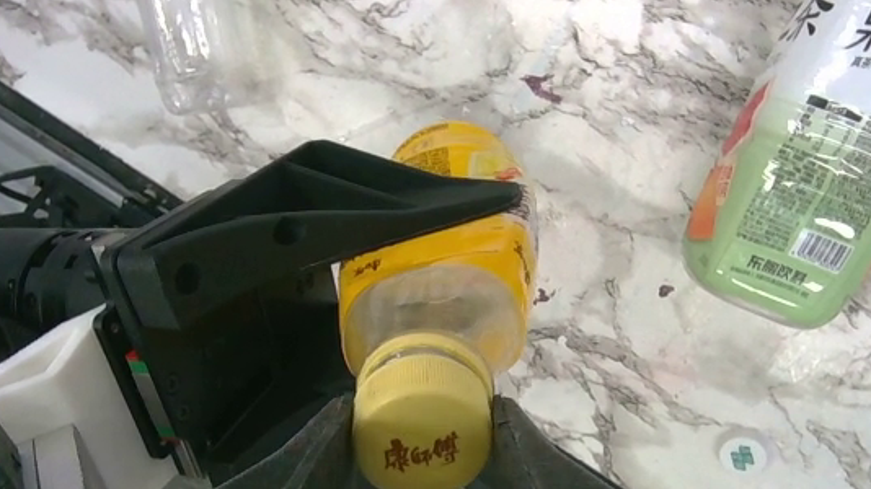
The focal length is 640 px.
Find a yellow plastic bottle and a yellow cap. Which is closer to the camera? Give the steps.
Yellow plastic bottle: at (436, 305), depth: about 16.8 cm
Yellow cap: at (424, 387), depth: about 12.8 cm
Depths: 12.8 < 16.8
Answer: yellow cap
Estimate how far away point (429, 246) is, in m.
0.19
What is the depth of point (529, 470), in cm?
9.7
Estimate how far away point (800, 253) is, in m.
0.30
